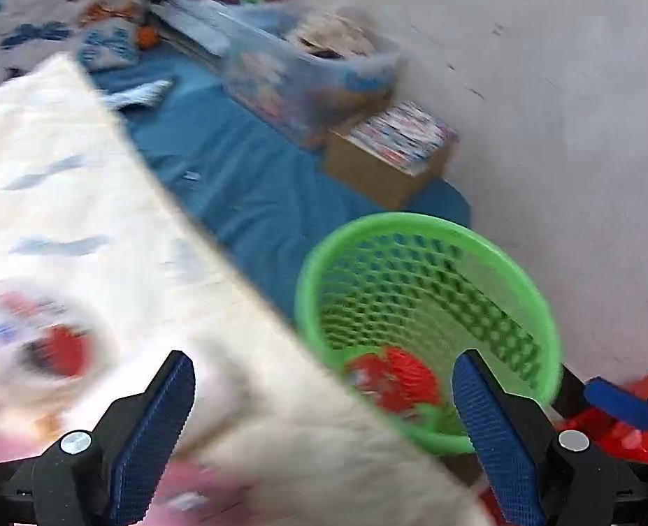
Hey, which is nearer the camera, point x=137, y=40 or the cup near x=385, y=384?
The cup near x=385, y=384
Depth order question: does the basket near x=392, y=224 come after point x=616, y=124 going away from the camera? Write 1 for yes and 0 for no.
0
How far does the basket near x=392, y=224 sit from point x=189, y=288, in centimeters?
24.5 centimeters
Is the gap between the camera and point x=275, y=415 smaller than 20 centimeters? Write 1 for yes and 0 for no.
0
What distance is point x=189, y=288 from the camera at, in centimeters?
30.8 centimeters
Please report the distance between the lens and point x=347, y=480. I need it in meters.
0.238 meters
